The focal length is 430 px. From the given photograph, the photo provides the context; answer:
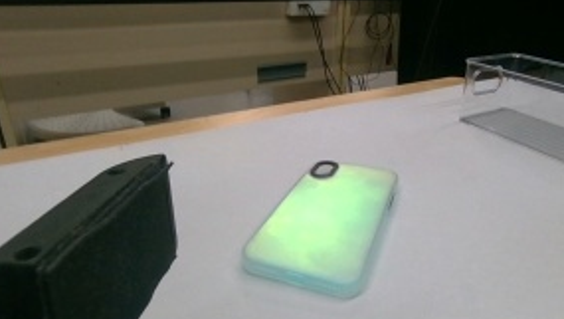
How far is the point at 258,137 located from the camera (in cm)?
44.5

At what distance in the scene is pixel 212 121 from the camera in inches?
21.40

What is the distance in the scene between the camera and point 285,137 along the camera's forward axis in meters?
0.45

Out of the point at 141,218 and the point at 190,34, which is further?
the point at 190,34

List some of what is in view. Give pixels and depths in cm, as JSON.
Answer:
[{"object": "phone", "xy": [323, 226], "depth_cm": 27.9}]

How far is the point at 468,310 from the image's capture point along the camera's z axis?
221 millimetres

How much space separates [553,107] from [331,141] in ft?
0.72

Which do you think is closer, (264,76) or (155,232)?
(155,232)

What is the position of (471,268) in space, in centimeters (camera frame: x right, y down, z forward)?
(11.6, 6.6, 25.2)

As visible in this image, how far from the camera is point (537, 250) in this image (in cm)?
26.5

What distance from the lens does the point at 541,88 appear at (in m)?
0.39

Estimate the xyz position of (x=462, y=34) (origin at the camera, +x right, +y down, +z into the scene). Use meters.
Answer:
(0.620, -0.430, 1.399)

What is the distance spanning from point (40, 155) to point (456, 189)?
39.7 centimetres

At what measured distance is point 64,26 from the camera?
4.164 feet

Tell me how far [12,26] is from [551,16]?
4.779 ft

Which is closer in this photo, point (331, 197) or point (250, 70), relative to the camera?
point (331, 197)

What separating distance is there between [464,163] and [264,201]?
0.632ft

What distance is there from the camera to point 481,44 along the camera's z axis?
4.372 feet
